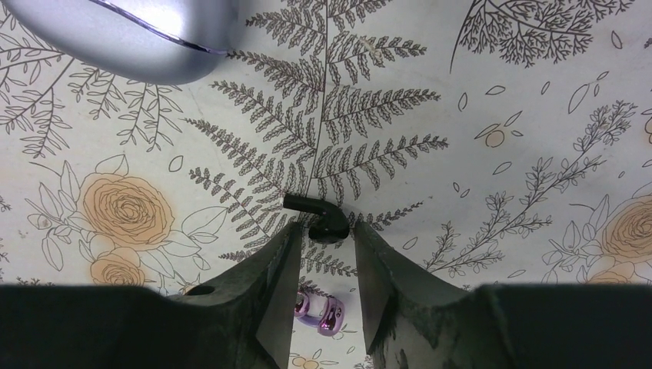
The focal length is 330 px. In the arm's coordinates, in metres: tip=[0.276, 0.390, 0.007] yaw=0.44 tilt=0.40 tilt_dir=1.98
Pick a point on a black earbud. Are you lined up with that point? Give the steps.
Black earbud: at (329, 230)
Going straight down, the gripper lands at: (327, 229)
Offset right in the image ≈ 0.001 m
Offset up in the image ≈ 0.002 m
Image right, in the arm's axes = (cos(yaw), sin(yaw)) = (cos(0.44), sin(0.44)) = (0.905, 0.426)
Image up, in the arm's axes = (-sin(yaw), cos(yaw)) = (-0.426, 0.905)
Move = offset right · image right + offset up · image up = 0.001 · (0.905, 0.426) + 0.002 · (-0.426, 0.905) = (0.000, 0.002) m
New position = tip + move = (0.276, 0.390) + (0.000, 0.002) = (0.276, 0.392) m
Distance to move = √(0.000² + 0.002²) = 0.002 m
Lined up (within 0.02 m)? 0.002 < 0.02, so yes
